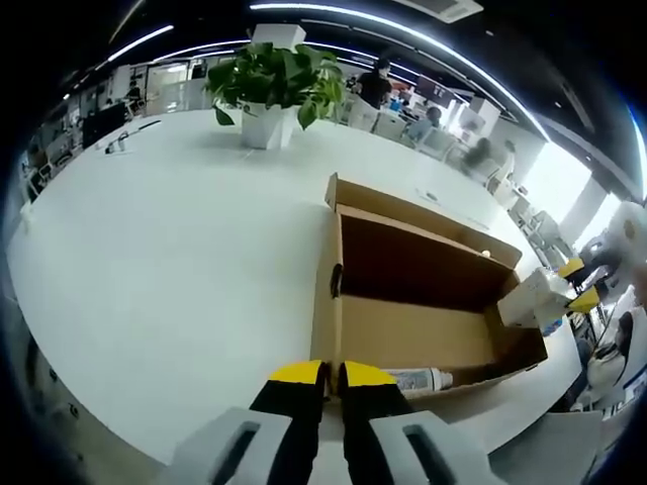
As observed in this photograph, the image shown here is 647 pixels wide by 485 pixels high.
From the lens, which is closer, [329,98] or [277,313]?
[277,313]

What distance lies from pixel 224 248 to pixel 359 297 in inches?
7.05

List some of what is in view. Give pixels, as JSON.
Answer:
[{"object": "white carton", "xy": [533, 299]}]

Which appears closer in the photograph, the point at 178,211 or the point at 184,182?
the point at 178,211

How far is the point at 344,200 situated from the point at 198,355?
0.978ft

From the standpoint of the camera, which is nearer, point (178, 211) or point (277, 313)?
point (277, 313)

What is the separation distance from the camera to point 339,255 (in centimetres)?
15.1

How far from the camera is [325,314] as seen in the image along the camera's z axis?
15.0 cm

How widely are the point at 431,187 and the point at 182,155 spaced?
0.726 m

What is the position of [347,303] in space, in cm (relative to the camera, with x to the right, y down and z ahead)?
(1.5, 4.5, 23.8)

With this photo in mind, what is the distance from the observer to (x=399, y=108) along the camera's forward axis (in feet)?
12.439

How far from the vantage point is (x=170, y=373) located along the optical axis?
0.444 feet

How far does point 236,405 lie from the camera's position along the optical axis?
141mm

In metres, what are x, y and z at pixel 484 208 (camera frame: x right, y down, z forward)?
(0.622, -0.228, 0.697)

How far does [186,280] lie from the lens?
0.202m

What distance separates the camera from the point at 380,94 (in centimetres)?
191.2

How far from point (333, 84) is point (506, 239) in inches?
29.13

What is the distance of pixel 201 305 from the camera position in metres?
0.190
